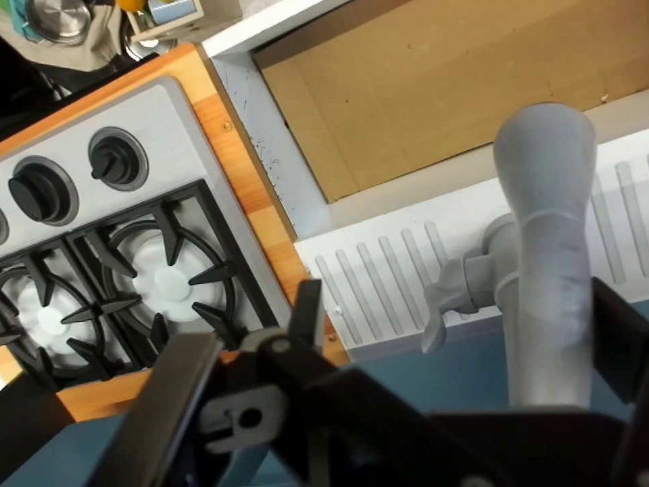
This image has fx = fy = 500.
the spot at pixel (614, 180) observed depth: 29.4 cm
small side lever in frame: Y
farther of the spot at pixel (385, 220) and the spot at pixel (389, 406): The spot at pixel (385, 220)
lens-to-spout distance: 15.1 cm
